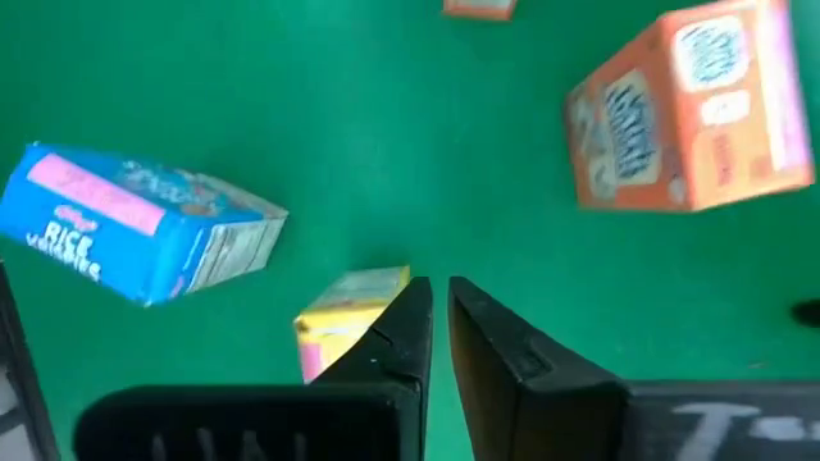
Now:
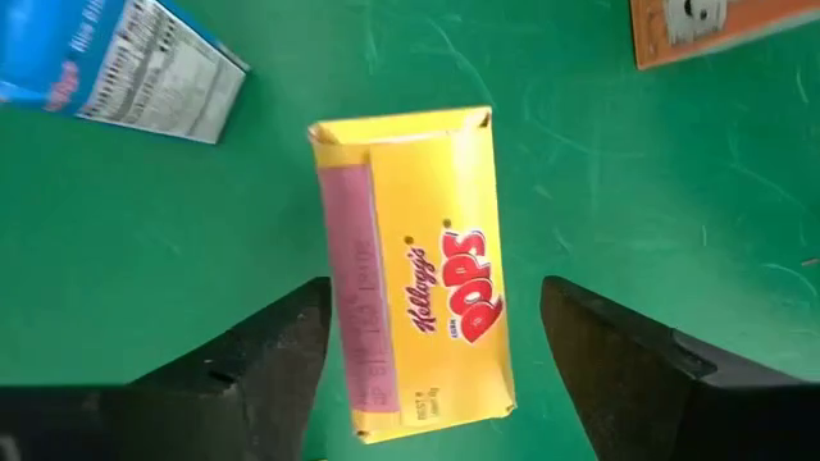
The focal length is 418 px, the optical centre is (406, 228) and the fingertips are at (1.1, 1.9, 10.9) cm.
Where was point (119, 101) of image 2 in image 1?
[204, 277]
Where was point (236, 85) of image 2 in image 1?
[278, 228]
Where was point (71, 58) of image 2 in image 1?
[182, 273]
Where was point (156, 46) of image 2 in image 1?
[224, 245]
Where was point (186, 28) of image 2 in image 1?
[242, 224]
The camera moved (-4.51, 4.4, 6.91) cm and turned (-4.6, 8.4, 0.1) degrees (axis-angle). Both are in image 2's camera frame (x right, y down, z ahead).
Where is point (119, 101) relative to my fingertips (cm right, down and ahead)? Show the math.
Same point in image 1: (204, 277)
Lens distortion: small
With the camera's turn undone = (204, 277) rotated by (4.6, -8.4, -0.1) degrees = (124, 246)
Parallax in y = 246 - 101 = 145 px
Pixels from centre = 246 - 228 = 18 px
Depth = (focal length * move down - pixels from centre * move ahead) / parallax = (418 * 4.4 - 18 * 6.91) / 145 = (1839.2 - 124.38) / 145 = 1714.82 / 145 = 11.8 cm
Right of the camera = (x - centre x) * depth / focal length = (119 - 406) * 11.8 / 418 = -8.1 cm
Down from the camera = (y - centre y) * depth / focal length = (101 - 228) * 11.8 / 418 = -3.6 cm
Offset = (right, down, depth) - fingertips = (-8.1, -3.6, 11.8) - (1.1, 1.9, 10.9) = (-9.2, -5.5, 0.9) cm
Between the fingers? no
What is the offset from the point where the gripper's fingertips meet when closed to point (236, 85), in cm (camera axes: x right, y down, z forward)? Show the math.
Same point in image 1: (278, 228)
Lens distortion: small
With the camera's turn undone = (278, 228) rotated by (4.6, -8.4, -0.1) degrees = (207, 194)
Parallax in y = 194 - 85 = 109 px
Pixels from centre = 194 - 228 = -34 px
Depth = (focal length * move down - pixels from centre * move ahead) / parallax = (418 * 4.4 - (-34) * 6.91) / 109 = (1839.2 - (-234.94)) / 109 = 2074.14 / 109 = 19.0 cm
Right of the camera = (x - centre x) * depth / focal length = (236 - 406) * 19.0 / 418 = -7.7 cm
Down from the camera = (y - centre y) * depth / focal length = (85 - 228) * 19.0 / 418 = -6.5 cm
Offset = (right, down, depth) - fingertips = (-7.7, -6.5, 19.0) - (1.1, 1.9, 10.9) = (-8.8, -8.4, 8.1) cm
Between the fingers? no
